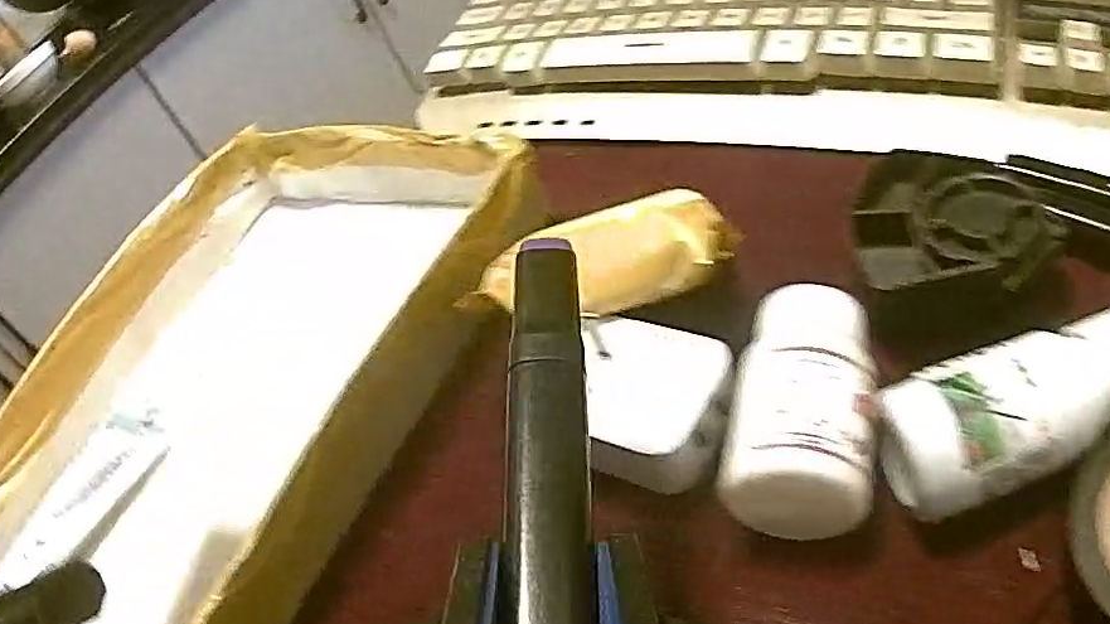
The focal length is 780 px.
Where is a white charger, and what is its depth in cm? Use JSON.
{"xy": [650, 404], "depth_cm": 19.7}
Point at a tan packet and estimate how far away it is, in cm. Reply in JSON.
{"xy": [631, 246], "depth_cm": 21.2}
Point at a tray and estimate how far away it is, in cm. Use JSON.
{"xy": [392, 334], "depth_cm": 23.1}
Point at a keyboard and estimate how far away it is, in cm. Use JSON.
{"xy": [846, 19], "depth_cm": 27.1}
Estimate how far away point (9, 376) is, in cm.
80.2
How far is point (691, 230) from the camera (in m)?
0.205
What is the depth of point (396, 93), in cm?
119.6
